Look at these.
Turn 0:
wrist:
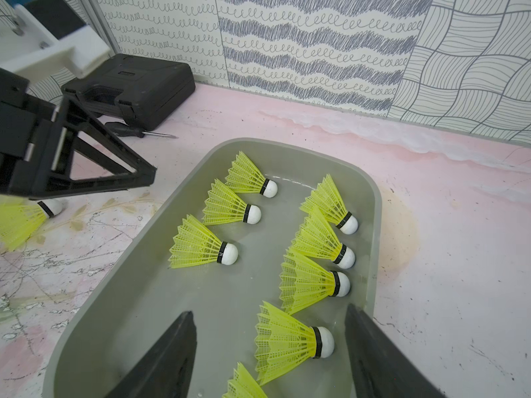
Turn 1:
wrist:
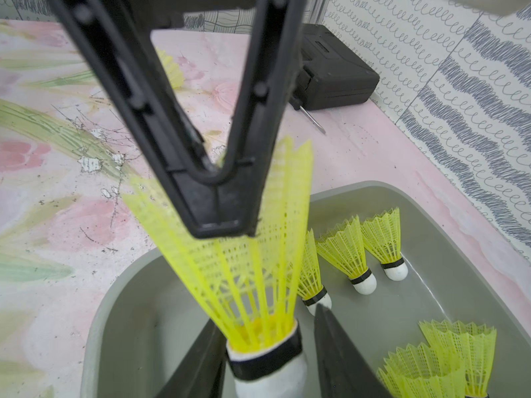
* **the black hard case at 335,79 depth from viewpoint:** 41.8 cm
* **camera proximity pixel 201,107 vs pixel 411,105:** pixel 201,107
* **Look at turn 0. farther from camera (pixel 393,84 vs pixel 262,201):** pixel 393,84
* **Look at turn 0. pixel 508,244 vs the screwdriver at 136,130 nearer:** pixel 508,244
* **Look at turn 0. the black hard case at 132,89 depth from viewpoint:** 46.8 cm
